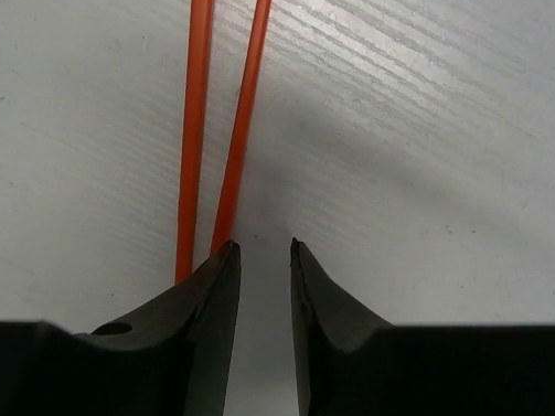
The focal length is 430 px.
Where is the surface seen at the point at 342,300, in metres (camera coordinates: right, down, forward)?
(0.014, 0.020, 0.093)

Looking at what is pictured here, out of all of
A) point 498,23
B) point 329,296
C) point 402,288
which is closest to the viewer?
point 329,296

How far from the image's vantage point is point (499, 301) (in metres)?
0.17

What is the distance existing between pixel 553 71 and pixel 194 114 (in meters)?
0.12

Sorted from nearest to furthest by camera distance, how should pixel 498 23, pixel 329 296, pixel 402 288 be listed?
pixel 329 296, pixel 498 23, pixel 402 288

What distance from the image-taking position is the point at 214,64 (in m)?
0.14

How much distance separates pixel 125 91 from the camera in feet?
0.48

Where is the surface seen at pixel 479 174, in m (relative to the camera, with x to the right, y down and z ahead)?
(0.072, -0.012, 0.152)

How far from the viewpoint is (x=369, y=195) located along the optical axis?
0.15 m

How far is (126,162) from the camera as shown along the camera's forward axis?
6.08 inches

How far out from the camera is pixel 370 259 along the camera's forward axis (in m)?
0.16

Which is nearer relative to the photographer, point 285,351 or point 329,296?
point 329,296

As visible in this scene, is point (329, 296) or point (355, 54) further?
point (355, 54)

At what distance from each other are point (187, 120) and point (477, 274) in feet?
0.40

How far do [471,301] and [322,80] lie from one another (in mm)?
102

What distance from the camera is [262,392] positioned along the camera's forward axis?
0.18 m

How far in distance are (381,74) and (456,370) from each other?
12.8cm

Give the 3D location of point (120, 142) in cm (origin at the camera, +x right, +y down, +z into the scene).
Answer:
(-5.5, -2.3, 15.2)

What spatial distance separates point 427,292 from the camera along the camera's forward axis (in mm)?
165

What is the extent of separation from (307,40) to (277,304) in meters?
0.10

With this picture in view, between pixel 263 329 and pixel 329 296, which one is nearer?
pixel 329 296

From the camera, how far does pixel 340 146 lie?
15.1 cm
